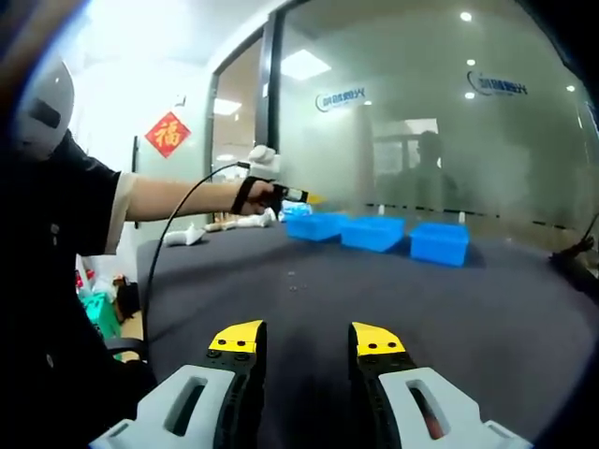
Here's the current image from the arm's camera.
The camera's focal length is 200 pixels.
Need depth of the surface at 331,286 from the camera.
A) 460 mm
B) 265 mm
B) 265 mm
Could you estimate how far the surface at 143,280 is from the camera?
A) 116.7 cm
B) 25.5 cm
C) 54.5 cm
B) 25.5 cm
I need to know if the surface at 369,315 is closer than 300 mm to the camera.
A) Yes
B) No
A) Yes
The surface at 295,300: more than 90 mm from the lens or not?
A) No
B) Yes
B) Yes
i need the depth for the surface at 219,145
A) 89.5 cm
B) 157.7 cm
B) 157.7 cm
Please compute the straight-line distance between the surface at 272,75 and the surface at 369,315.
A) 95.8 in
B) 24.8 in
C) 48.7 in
C) 48.7 in
